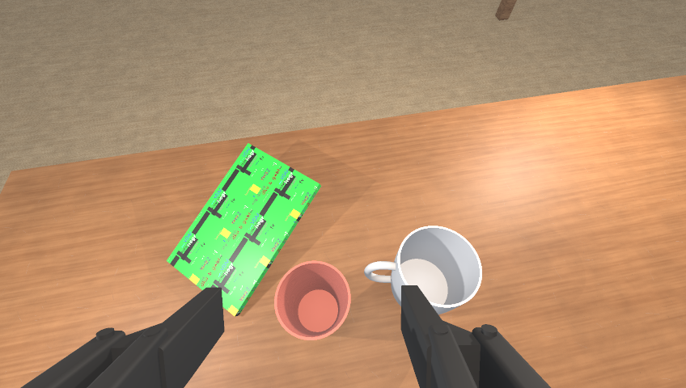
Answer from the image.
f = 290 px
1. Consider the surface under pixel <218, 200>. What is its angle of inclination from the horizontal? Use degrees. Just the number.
18
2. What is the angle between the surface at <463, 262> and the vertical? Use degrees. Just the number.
1
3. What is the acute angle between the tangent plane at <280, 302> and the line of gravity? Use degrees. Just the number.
11
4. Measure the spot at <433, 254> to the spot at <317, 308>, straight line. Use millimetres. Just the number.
183
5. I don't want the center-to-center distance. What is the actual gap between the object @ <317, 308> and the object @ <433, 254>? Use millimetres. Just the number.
32
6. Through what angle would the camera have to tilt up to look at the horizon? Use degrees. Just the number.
59
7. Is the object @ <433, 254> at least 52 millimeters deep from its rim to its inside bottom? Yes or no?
yes
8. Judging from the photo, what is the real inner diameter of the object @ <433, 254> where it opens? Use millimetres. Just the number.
91
